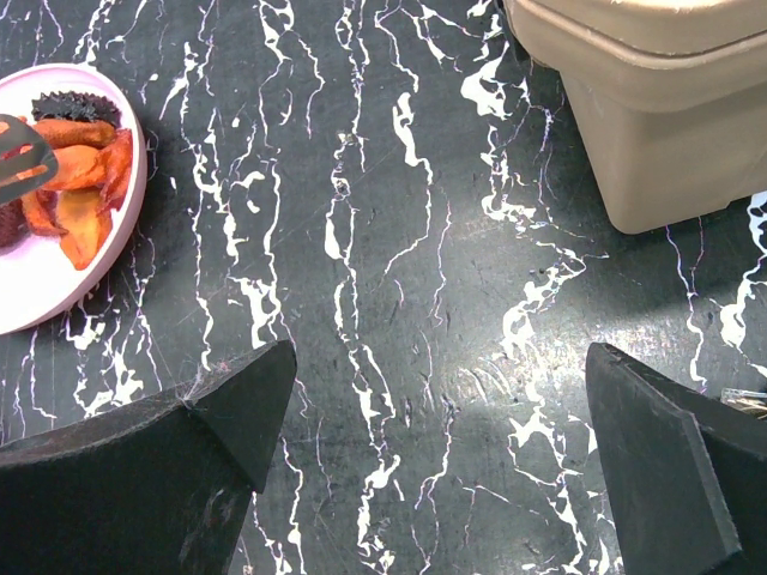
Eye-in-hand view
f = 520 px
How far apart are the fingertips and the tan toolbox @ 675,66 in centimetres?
Roughly 9.3 cm.
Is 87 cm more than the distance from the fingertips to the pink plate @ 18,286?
Yes
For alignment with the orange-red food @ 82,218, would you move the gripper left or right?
Left, no doubt.
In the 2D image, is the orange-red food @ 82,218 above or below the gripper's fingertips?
The orange-red food @ 82,218 appears above the gripper's fingertips in the 2D image.
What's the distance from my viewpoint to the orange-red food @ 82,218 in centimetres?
It's about 34.0 cm away.
